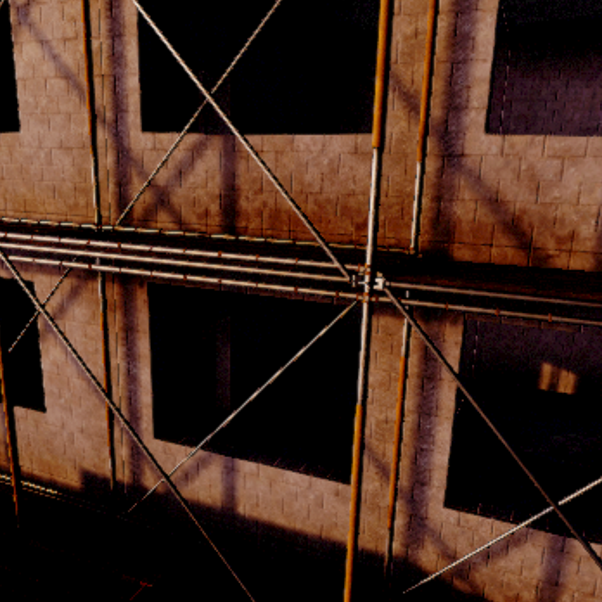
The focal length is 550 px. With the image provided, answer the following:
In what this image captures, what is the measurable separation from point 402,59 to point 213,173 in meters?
2.43

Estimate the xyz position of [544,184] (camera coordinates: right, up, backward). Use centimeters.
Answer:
(228, 109, -518)

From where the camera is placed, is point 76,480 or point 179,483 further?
point 76,480

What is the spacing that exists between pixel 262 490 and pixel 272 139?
14.2ft

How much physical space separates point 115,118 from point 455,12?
13.5 feet

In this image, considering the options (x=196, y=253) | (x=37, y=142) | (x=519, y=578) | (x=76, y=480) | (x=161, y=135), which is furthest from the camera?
(x=76, y=480)

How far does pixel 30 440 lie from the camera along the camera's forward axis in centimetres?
867

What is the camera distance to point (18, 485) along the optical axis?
6.27 m

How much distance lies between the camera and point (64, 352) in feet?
26.4

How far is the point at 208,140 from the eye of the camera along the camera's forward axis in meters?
6.53

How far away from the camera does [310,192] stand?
6.13 meters

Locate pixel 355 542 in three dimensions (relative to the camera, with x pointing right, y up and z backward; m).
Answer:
(0.47, -2.08, -4.62)

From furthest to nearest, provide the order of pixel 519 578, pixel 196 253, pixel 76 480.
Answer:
pixel 76 480 > pixel 519 578 > pixel 196 253

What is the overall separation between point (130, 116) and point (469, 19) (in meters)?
4.00

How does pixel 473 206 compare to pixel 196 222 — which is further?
pixel 196 222

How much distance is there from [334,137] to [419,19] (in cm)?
134

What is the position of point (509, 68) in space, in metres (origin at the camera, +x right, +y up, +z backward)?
(4.58, 5.07, -12.31)

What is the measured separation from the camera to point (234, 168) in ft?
21.2

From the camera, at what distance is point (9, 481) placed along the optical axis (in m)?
8.71

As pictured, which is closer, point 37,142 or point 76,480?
point 37,142

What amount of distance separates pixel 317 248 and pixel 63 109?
3.98 m

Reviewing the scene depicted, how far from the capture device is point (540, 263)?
5.30 meters

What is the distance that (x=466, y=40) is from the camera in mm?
5266
